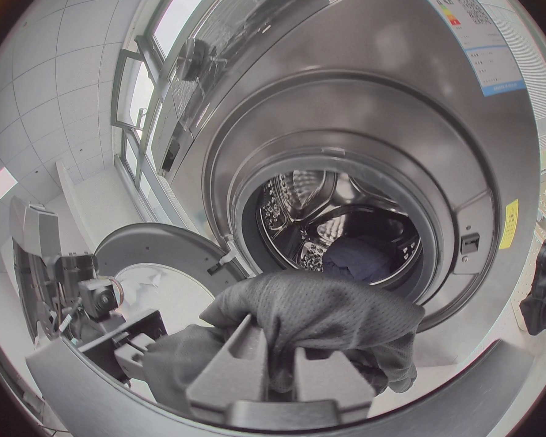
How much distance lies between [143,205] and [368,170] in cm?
344.4

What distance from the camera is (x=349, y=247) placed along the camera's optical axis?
0.375 meters

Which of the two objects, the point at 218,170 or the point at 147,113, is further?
the point at 147,113

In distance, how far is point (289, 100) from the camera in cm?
12.7

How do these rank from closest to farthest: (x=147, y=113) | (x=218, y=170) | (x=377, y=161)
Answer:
(x=377, y=161), (x=218, y=170), (x=147, y=113)

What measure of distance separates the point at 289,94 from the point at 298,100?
10 mm

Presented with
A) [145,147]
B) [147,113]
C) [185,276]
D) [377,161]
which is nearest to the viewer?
[377,161]

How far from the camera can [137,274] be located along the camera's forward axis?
26.8cm

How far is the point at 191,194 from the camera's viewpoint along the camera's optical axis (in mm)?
295

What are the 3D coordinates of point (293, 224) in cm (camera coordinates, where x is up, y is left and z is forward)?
(-2.1, -7.5, 59.0)

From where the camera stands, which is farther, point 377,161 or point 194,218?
point 194,218

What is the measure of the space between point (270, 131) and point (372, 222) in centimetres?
42.5

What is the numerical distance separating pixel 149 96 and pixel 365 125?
2139 mm

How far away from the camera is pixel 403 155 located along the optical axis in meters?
0.105

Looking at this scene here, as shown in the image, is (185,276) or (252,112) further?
(185,276)

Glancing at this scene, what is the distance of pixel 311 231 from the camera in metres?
0.586

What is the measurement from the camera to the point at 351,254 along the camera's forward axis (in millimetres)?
354

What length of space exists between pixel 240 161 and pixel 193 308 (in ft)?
1.063

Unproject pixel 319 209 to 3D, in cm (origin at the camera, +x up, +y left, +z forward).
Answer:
(2.8, -15.1, 50.4)

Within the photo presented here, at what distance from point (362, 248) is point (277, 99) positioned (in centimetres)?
36.8

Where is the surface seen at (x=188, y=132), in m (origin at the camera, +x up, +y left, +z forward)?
(0.127, 0.127, 0.202)

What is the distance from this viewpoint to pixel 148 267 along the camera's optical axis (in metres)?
0.276

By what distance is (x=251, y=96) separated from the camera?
5.11 inches
